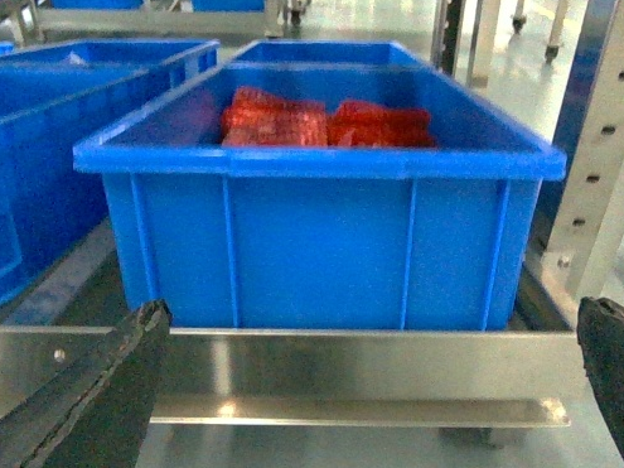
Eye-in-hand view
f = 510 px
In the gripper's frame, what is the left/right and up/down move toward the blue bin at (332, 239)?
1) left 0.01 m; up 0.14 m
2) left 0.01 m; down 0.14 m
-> 2
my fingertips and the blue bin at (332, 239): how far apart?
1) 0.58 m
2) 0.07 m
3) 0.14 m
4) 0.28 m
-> 4
